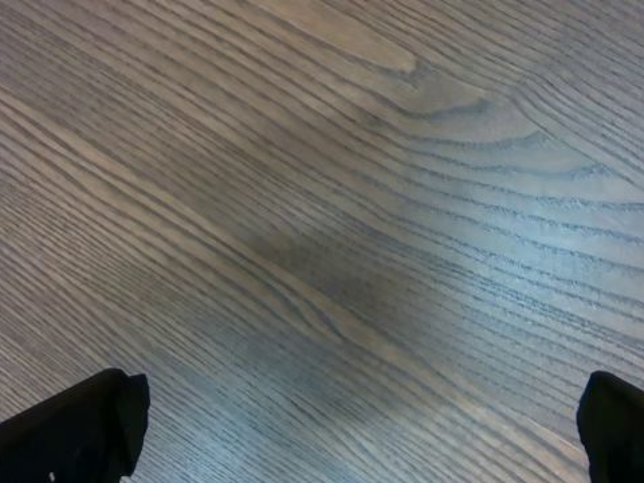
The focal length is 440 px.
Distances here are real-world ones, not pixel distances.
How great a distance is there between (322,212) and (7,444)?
0.542 feet

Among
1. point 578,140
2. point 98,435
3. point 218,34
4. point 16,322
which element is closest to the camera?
point 98,435

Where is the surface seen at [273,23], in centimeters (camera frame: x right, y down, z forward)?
(-2.4, -10.9, 21.9)

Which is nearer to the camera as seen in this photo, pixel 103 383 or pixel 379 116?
pixel 103 383

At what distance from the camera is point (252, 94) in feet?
0.726

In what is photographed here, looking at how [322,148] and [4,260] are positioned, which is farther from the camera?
[4,260]

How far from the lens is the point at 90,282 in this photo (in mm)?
237

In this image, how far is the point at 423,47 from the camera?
0.208m

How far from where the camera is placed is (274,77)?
21.9cm

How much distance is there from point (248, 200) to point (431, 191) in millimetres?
91

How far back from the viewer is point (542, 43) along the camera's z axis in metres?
0.199

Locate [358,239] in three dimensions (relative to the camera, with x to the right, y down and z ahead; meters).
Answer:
(0.018, -0.001, 0.215)

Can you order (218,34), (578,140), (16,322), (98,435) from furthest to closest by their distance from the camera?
1. (16,322)
2. (218,34)
3. (578,140)
4. (98,435)

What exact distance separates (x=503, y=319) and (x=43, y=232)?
0.798 feet

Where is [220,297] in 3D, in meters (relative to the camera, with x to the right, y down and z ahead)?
(-0.051, 0.029, 0.226)

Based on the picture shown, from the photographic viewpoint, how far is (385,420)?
215 mm

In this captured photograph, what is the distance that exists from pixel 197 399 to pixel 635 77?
10.45 inches

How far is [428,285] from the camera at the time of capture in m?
0.210

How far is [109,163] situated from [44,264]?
0.216 feet

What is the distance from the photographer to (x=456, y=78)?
20.5 centimetres

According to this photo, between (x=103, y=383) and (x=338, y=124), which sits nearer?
(x=103, y=383)

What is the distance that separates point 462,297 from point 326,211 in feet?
0.256

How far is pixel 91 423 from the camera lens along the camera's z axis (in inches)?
3.16
